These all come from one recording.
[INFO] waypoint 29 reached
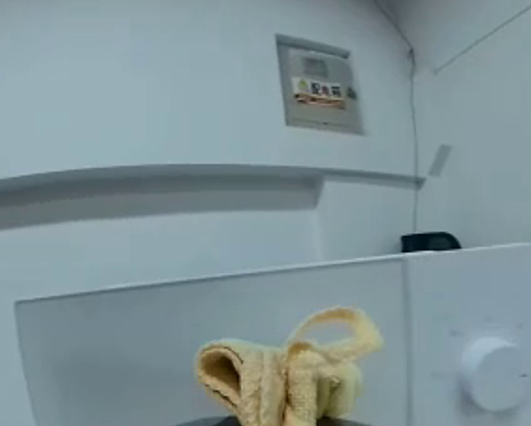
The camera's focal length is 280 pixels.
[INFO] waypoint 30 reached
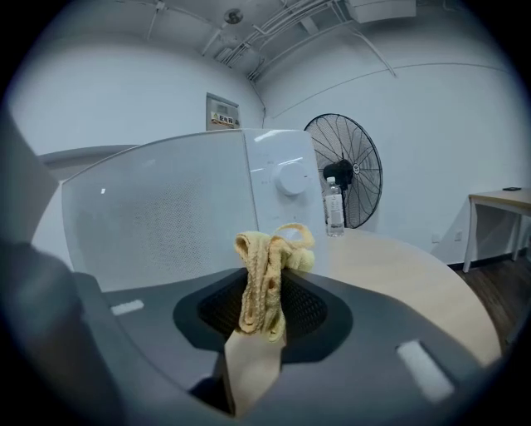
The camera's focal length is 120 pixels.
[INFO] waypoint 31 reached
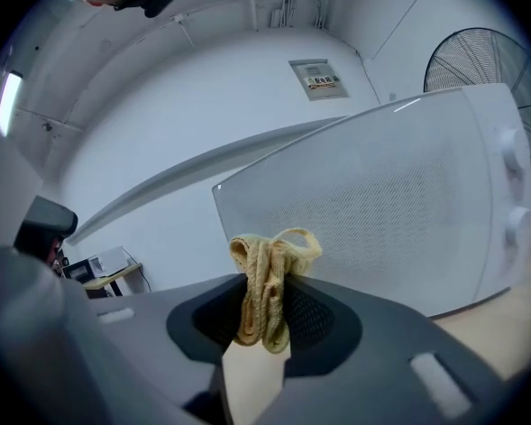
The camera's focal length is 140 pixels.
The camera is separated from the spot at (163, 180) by 45 inches.
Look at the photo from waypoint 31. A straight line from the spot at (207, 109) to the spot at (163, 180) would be 31 inches long.
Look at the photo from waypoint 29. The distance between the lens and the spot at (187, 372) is 7 inches.
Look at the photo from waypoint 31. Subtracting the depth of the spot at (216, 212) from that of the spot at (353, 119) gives -42 inches.
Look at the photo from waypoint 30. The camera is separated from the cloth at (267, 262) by 4 inches.
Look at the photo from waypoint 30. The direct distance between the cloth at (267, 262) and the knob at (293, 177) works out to 4 inches.
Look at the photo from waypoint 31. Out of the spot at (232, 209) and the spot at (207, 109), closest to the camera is the spot at (232, 209).
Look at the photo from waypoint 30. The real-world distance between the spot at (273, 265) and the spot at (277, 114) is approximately 78 inches.
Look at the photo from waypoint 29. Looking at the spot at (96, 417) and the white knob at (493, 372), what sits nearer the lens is the white knob at (493, 372).
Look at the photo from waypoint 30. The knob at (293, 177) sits 5 inches from the camera.
